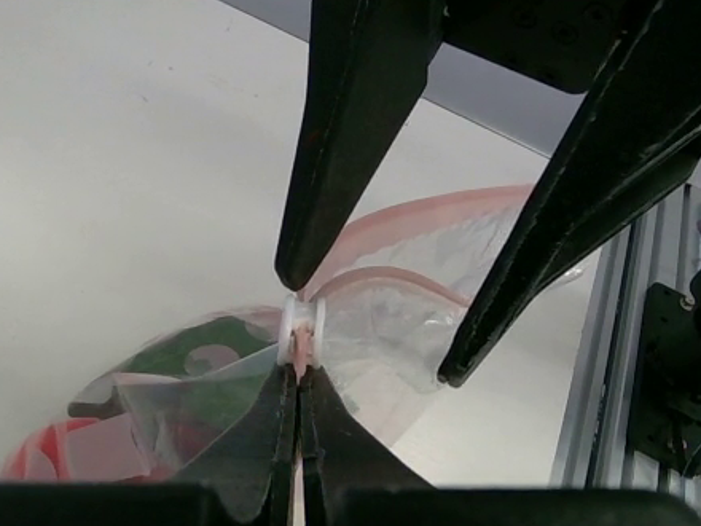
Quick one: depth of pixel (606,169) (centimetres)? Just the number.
10.7
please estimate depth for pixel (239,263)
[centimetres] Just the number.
52.2
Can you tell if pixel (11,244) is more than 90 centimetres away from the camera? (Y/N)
N
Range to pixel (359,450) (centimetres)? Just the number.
9.1
